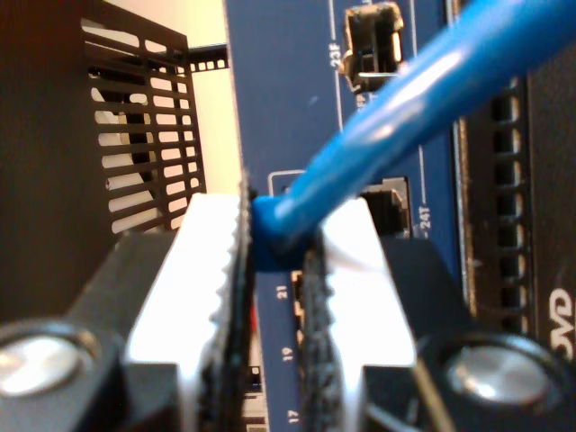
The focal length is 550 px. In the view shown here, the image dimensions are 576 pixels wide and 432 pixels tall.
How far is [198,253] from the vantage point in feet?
0.282

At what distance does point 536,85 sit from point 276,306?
0.224 ft

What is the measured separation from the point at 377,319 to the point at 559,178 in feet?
0.152

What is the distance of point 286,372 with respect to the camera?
0.410ft

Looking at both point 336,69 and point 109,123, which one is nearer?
point 336,69

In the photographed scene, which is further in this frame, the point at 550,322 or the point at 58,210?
the point at 58,210

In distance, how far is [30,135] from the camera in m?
0.295

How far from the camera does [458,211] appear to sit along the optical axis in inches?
4.30

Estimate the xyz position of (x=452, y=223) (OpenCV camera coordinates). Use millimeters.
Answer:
(32, 2, 112)

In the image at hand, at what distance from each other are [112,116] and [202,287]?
32.7 centimetres

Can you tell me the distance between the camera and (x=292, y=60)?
114 millimetres

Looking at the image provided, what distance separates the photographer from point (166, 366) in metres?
0.063

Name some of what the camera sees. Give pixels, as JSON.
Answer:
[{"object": "bright blue cable", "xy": [397, 116]}]

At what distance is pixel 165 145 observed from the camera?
17.97 inches

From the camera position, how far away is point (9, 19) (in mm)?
283

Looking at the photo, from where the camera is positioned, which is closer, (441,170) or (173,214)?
(441,170)

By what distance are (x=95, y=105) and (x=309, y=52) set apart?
0.912 ft

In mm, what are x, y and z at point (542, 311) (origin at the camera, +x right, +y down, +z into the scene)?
(45, 18, 100)
